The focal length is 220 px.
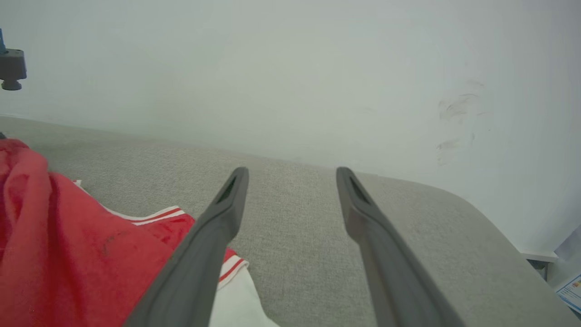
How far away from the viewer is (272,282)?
7.27 inches

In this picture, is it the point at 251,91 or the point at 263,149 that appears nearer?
the point at 251,91

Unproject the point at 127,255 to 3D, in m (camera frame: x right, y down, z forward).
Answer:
(-0.119, 0.069, 0.158)

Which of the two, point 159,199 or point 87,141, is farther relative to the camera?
point 87,141

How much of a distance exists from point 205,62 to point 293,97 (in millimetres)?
215

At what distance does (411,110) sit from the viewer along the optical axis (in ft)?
1.636

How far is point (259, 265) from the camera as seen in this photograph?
19.7 cm

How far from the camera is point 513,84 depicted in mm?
447

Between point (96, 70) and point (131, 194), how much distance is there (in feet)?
1.626

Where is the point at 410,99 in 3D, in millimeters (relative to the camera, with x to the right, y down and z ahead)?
(272, -140, 487)

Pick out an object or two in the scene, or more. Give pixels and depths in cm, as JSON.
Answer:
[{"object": "garment", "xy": [68, 245], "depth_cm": 15.3}, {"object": "white wall", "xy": [290, 68], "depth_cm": 48.5}]

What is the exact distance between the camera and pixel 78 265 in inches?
5.77

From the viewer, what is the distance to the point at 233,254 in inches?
7.72

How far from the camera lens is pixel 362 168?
0.585 m

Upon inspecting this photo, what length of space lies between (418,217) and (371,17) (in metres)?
0.381

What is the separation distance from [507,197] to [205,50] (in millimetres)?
868

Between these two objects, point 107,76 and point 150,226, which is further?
point 107,76

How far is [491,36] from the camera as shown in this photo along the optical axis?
16.22 inches
